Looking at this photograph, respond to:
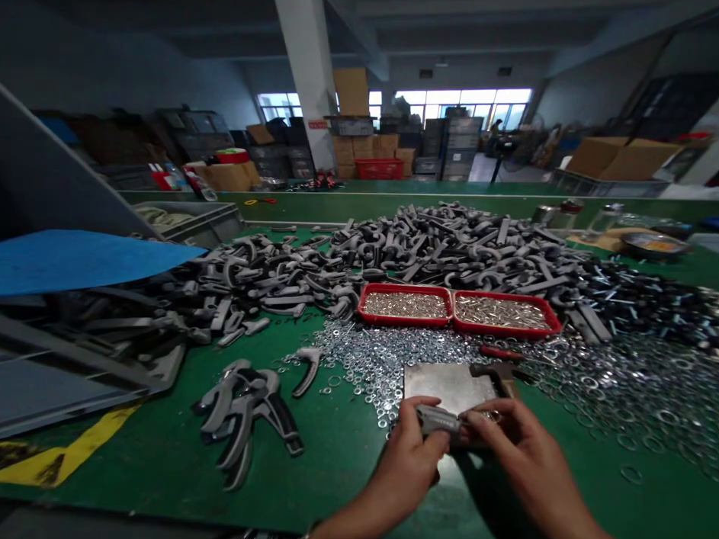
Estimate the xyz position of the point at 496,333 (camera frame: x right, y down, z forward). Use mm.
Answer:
(284, 178, 450)

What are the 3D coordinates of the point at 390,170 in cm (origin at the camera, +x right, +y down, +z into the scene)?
(48.2, -194.9, 358.7)

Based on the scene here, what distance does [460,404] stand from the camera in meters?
0.338

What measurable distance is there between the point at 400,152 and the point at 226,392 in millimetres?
4601

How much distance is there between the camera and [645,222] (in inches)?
34.28

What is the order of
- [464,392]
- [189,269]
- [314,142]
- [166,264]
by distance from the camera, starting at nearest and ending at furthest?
[464,392] < [166,264] < [189,269] < [314,142]

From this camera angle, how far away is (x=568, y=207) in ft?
2.473

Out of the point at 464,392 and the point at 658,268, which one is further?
the point at 658,268

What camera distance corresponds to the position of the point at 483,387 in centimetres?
36.1

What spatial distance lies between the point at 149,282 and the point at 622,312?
0.994m

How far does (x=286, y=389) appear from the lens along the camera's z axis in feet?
1.409

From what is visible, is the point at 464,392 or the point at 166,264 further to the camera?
the point at 166,264

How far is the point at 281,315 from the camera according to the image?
1.923 ft

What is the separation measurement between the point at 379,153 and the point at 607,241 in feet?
12.248

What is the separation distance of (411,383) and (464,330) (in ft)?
0.586

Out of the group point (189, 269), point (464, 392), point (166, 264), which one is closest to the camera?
point (464, 392)

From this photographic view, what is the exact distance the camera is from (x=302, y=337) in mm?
517

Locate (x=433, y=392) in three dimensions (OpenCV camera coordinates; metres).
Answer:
(0.122, 0.268, 0.361)

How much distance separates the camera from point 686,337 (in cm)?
39.6

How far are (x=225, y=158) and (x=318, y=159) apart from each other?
10.944 feet

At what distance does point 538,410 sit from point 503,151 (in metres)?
2.765

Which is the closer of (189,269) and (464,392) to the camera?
(464,392)

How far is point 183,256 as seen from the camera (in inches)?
20.72
